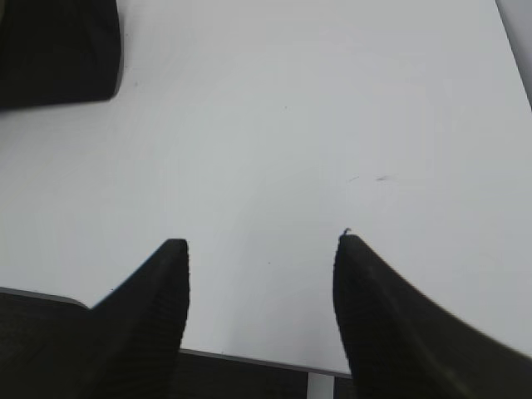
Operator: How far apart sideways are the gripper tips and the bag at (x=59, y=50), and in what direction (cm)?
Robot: 18.2 cm to the left
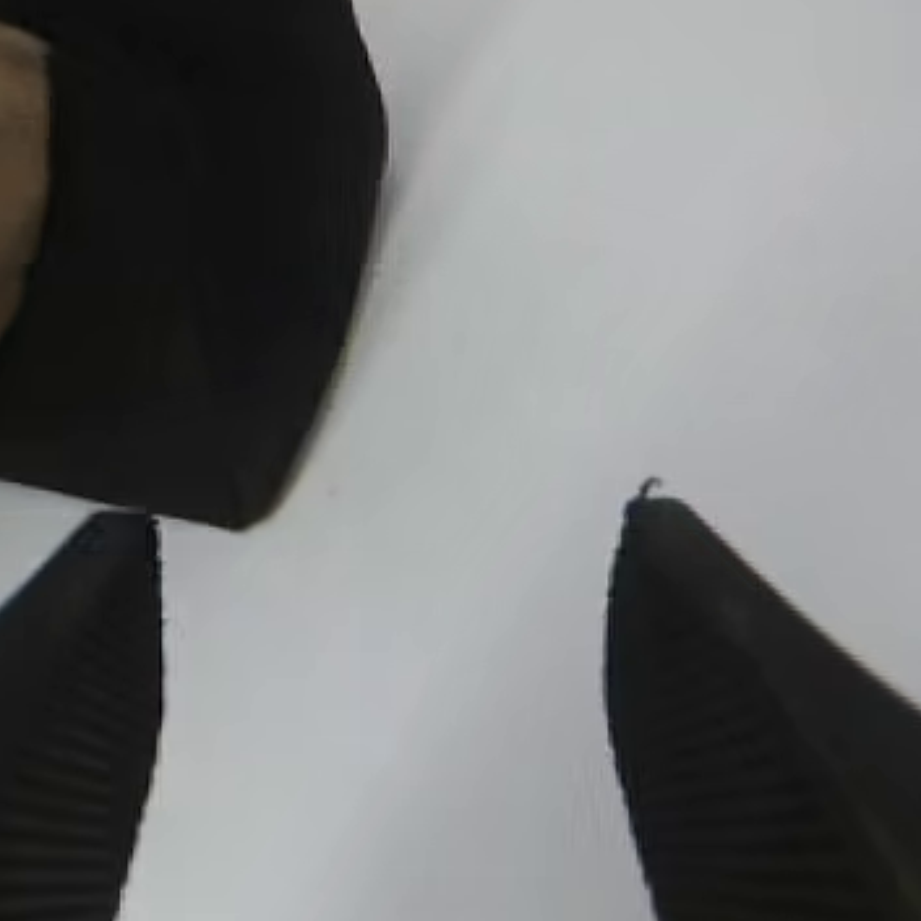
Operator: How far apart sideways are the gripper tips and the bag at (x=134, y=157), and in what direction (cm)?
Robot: 5.8 cm to the left
